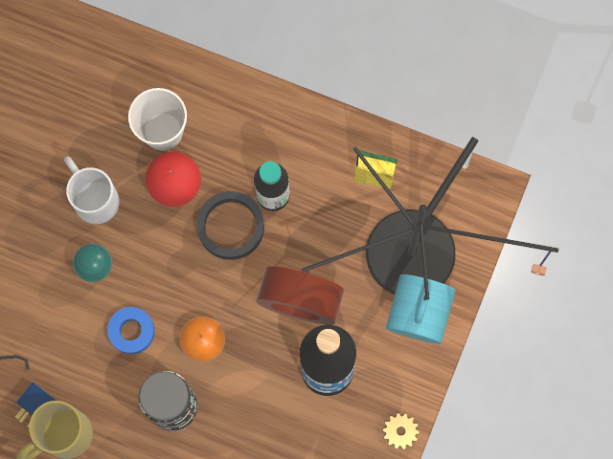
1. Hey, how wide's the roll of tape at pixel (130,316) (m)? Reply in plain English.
Just about 0.06 m.
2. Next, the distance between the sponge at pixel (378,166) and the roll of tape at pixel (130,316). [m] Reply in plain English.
roughly 0.42 m
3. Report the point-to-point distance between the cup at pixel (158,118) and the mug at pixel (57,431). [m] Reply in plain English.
Approximately 0.49 m.
